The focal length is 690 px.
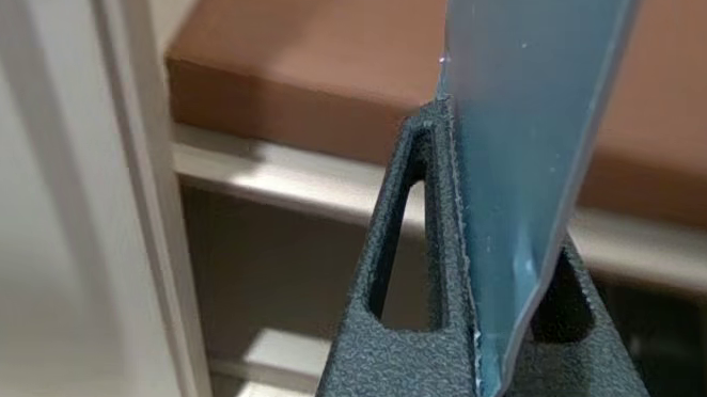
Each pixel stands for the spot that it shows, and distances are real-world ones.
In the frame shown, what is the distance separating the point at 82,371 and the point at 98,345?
76 millimetres

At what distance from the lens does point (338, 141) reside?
62.6cm

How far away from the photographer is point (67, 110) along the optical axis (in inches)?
17.97

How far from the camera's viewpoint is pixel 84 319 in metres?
0.670

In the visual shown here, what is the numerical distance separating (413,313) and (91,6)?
26.84 inches

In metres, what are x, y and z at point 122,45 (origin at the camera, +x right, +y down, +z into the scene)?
(-0.140, -0.093, 0.417)

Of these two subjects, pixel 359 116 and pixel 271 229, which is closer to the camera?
pixel 359 116

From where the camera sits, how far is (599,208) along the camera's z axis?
617 millimetres

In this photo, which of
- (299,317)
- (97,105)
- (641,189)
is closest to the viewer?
(97,105)

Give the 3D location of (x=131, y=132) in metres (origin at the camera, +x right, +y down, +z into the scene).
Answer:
(-0.151, -0.045, 0.474)

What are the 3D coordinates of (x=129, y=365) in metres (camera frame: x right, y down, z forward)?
(-0.232, 0.172, 0.730)

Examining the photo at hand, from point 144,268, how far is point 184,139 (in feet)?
0.426

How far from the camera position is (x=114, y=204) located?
1.719 ft

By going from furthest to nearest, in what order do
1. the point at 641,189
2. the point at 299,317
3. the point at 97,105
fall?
the point at 299,317 → the point at 641,189 → the point at 97,105

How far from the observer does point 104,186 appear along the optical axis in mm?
511

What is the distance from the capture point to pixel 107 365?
73.9 centimetres

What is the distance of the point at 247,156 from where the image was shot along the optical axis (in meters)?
0.639

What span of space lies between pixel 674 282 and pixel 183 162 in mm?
453

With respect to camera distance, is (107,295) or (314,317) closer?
(107,295)

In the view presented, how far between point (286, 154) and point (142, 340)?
0.234 m

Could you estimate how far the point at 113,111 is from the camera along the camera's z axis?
1.476 feet

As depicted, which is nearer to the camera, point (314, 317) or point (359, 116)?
point (359, 116)

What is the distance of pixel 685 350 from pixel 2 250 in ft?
2.603
